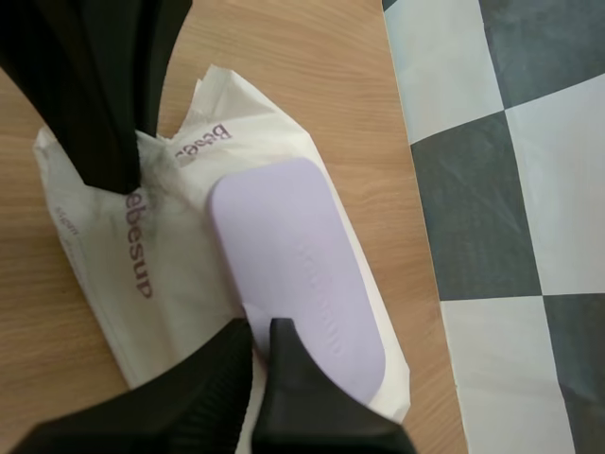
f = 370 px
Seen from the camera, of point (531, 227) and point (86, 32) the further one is point (531, 227).
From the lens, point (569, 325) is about 270mm away.
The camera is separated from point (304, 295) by 144mm.
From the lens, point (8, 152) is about 156mm away.
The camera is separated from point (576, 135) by 268mm.
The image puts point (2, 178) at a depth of 154mm.
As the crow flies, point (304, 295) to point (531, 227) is 236mm.
